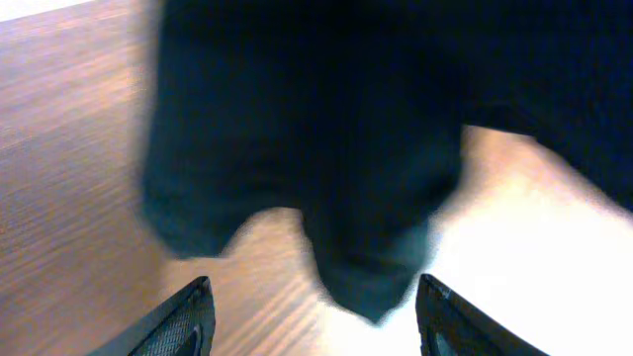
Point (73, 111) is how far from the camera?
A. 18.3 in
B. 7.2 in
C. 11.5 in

C. 11.5 in

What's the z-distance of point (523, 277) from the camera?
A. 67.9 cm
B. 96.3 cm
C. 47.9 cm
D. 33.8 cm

D. 33.8 cm

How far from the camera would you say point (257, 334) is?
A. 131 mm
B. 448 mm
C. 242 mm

C. 242 mm

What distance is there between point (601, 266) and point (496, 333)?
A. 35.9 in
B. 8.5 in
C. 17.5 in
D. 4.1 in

C. 17.5 in

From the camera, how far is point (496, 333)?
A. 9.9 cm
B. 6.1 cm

B. 6.1 cm

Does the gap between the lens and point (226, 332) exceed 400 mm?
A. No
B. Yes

A. No

